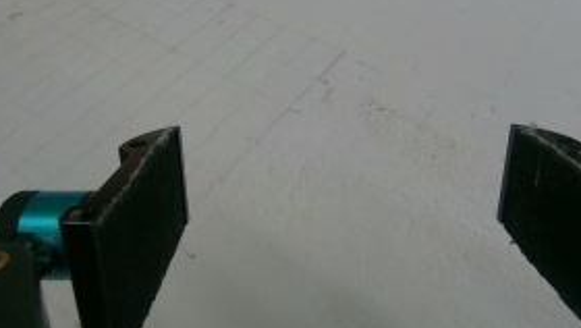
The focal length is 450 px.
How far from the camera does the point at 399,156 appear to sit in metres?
0.190

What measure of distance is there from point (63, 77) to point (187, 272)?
5.25 inches

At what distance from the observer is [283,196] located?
7.15 inches

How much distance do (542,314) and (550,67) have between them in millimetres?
125

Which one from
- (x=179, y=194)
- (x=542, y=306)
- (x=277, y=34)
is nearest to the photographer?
(x=179, y=194)

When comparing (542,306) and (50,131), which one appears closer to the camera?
(542,306)

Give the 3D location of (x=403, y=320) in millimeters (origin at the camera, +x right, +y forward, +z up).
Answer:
(37, 151, -51)

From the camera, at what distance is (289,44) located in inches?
9.29

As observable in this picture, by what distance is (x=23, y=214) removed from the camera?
0.253 ft

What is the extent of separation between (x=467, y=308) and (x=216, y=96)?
5.52 inches

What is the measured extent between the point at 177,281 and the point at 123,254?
0.304 feet

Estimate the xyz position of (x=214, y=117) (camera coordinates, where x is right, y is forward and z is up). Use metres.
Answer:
(-0.035, 0.209, 0.022)

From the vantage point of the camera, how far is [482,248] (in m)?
0.164

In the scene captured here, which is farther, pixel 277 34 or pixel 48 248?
pixel 277 34

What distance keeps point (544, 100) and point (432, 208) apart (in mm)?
82

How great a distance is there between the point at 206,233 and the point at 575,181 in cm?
12.8

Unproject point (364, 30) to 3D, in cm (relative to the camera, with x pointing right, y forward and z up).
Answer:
(4.0, 23.9, 7.2)

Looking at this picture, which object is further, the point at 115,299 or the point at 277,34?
the point at 277,34

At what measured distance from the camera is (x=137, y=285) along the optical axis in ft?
0.265

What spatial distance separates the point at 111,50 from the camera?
24.1cm

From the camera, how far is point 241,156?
19.4 centimetres

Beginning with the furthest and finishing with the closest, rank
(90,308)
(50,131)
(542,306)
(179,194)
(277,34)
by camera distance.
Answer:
(277,34)
(50,131)
(542,306)
(179,194)
(90,308)

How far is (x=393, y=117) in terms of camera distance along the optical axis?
0.664ft
